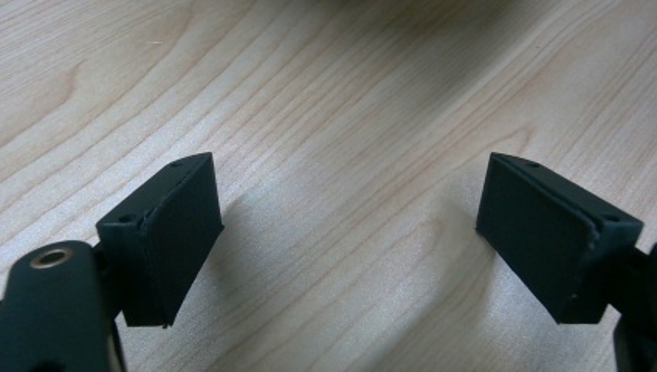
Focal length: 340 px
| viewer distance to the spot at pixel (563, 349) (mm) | 89 |
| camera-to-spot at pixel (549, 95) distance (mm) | 123 |
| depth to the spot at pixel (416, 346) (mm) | 89 |
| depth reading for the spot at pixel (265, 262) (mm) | 97 |
